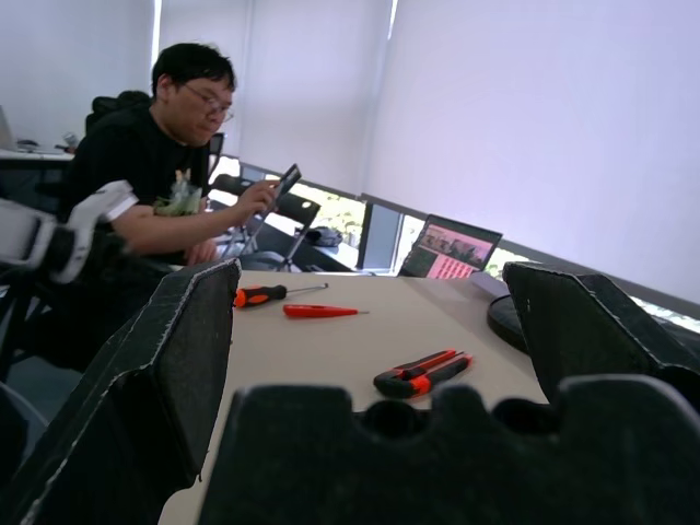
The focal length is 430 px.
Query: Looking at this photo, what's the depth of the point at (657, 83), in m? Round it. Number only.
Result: 0.84
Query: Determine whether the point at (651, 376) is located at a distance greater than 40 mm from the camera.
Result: Yes
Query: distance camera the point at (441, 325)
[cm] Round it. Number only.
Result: 58
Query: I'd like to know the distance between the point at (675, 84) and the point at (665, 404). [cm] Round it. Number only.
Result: 102
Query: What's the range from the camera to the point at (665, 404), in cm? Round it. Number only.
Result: 5
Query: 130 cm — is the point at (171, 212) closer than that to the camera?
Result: Yes
